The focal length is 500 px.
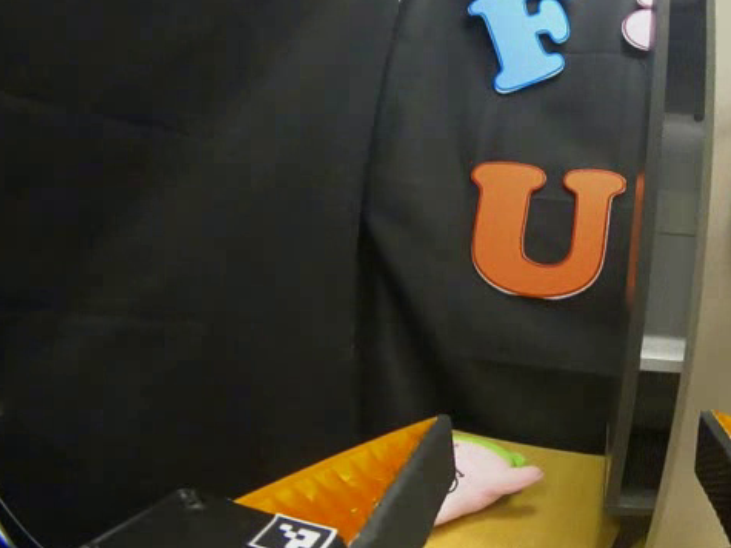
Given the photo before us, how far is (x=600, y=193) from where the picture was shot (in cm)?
84.1

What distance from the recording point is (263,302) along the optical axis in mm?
971

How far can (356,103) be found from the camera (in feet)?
3.352

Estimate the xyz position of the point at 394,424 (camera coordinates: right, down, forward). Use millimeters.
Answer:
(42, 403, 1147)

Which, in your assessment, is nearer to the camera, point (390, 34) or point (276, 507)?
point (276, 507)

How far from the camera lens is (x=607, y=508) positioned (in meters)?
0.443

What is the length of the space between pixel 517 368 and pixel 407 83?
0.746 metres

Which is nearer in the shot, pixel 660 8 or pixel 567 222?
pixel 660 8

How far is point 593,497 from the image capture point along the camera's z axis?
673mm

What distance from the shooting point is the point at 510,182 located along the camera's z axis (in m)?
0.945

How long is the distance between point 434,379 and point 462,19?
944mm

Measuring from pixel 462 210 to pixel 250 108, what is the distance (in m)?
0.490

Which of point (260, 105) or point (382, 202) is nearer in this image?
point (260, 105)

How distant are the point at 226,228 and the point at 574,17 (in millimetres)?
894

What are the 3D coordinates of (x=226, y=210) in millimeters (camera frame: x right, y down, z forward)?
(-265, -118, 890)

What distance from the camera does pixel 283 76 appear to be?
0.892m

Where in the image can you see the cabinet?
[673, 231]

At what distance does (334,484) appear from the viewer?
0.399 feet
